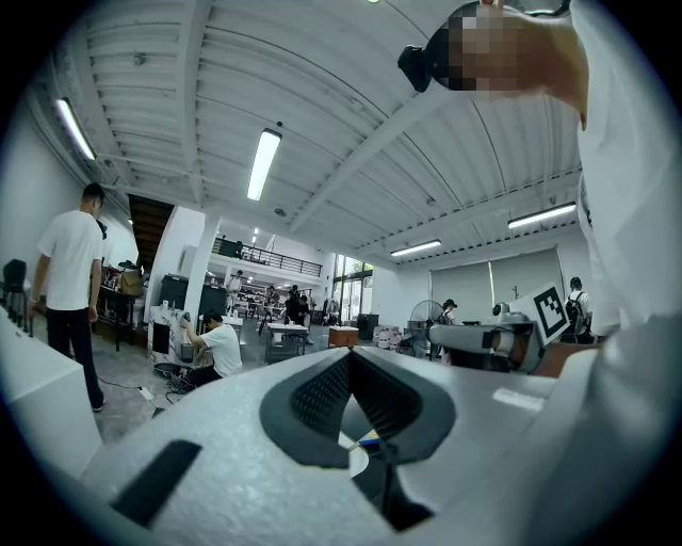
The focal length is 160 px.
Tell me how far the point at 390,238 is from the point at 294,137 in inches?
107.08

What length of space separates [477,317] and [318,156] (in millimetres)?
4878

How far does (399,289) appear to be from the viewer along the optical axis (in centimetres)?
482.6

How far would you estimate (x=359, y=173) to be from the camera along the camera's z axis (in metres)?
1.910

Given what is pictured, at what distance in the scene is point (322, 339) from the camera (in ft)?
13.182

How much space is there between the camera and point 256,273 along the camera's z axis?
15.524 feet

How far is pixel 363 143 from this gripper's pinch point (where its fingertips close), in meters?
1.942

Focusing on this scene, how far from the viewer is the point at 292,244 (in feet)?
15.958

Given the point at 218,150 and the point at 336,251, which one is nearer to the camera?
the point at 218,150

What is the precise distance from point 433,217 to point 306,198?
7.419 feet

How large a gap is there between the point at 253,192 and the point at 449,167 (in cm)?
254.9

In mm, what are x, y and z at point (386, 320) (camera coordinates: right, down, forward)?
(1375, 1591, 4934)

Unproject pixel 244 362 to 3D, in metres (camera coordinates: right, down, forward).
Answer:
(-1.794, 1.660, 2.424)

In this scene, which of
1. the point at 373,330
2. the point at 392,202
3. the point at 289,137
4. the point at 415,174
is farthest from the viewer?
the point at 373,330

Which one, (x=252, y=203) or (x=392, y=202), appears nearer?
(x=392, y=202)

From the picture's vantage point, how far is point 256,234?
15.420ft

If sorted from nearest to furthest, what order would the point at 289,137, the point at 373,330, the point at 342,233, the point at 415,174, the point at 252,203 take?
the point at 289,137
the point at 415,174
the point at 252,203
the point at 342,233
the point at 373,330

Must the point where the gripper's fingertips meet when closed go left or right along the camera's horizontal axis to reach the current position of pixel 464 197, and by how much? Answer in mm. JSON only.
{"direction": "right", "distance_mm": 1833}

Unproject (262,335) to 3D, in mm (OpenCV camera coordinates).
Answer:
(-2045, 1639, 3670)

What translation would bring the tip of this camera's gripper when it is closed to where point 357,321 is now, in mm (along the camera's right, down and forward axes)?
(437, 1539, 4794)

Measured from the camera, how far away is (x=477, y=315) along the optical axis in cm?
337.3

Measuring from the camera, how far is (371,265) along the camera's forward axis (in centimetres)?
442.9

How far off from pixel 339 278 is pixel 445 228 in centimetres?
337.8

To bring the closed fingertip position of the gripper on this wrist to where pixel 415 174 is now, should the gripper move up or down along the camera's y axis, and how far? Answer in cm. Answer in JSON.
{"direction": "up", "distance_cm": 129.6}

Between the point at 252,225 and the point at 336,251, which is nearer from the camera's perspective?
the point at 252,225

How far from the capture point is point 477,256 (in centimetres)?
339.2

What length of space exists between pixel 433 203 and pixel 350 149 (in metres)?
1.514
